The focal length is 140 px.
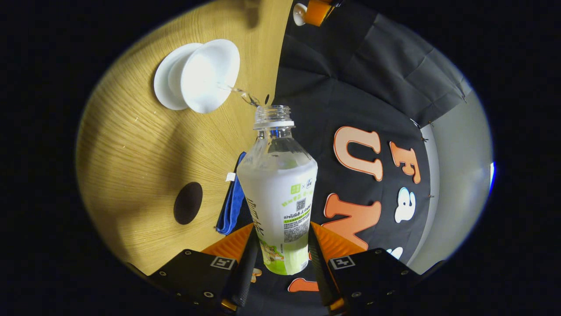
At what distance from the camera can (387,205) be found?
0.539m

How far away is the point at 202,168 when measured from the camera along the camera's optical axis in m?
0.263

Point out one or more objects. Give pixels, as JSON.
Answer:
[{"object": "dark round coaster", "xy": [188, 203]}, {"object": "folded blue towel", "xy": [233, 199]}, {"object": "wooden table", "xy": [131, 153]}, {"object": "teacup", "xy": [206, 74]}, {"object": "water bottle", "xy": [278, 188]}]

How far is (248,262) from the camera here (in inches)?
2.82

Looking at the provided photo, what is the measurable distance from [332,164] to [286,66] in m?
0.729

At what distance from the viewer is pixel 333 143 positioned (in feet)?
2.045

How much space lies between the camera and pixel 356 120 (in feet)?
2.225

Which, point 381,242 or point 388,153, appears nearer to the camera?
point 381,242

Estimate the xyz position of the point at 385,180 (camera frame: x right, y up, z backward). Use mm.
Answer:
(546, -109, -584)

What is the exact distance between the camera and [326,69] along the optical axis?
2.124ft

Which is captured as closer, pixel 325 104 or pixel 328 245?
pixel 328 245

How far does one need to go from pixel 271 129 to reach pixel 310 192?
0.180ft

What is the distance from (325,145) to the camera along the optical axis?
24.33 inches

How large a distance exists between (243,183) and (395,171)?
0.865 m

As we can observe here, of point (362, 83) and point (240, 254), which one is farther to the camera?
point (362, 83)

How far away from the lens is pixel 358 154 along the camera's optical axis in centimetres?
61.6

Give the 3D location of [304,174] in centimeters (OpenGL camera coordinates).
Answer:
(1.4, -0.8, -8.3)

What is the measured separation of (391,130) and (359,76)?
1.457 ft
